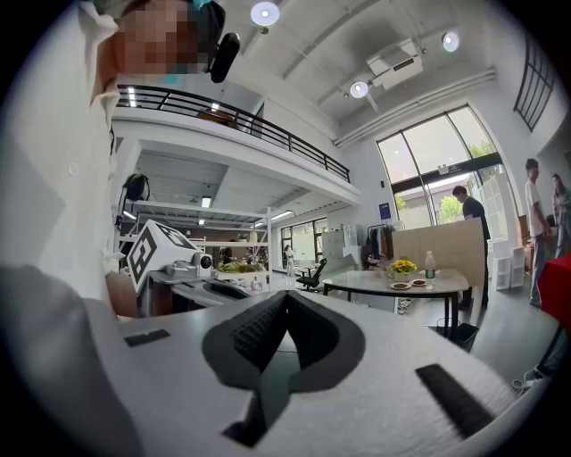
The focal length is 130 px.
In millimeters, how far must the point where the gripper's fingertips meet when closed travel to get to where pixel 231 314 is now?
50

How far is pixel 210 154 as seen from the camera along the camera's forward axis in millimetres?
1707

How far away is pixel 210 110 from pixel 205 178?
56.52 inches

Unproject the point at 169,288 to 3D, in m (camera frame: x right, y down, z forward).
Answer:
(-0.110, 0.061, 0.095)

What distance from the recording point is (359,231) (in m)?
3.897

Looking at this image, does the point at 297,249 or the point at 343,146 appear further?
the point at 297,249

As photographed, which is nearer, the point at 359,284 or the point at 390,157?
the point at 359,284

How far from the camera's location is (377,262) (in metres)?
3.057

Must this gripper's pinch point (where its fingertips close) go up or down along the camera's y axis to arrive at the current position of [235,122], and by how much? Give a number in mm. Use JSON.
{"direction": "up", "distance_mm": 2051}

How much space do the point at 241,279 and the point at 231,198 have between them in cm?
251.5

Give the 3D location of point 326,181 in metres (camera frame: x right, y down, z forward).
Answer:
(0.995, -1.075, 3.248)

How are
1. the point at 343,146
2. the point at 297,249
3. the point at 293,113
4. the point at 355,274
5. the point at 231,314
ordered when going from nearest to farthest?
the point at 231,314 < the point at 355,274 < the point at 293,113 < the point at 343,146 < the point at 297,249

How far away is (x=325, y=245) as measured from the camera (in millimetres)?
4627

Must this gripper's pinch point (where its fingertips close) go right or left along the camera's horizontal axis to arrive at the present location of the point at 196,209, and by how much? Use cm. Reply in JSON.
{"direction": "left", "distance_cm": 127.0}

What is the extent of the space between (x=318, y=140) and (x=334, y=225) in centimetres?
295.1

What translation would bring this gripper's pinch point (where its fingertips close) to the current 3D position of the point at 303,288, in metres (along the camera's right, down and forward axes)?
(0.493, 1.909, 3.706)

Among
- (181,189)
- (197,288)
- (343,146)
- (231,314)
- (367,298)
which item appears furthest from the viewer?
(343,146)

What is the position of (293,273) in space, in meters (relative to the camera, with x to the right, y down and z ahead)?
(0.253, 2.010, 5.236)

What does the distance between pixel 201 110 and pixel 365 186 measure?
4767mm

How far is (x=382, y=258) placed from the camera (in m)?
2.980

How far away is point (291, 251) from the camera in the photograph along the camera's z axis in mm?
5782

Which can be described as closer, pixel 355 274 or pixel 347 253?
pixel 355 274

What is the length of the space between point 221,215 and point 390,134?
5590 millimetres

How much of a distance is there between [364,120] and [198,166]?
16.999 ft

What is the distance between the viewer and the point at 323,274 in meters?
4.140

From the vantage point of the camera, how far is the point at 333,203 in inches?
189.62

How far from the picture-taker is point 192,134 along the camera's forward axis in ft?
4.860
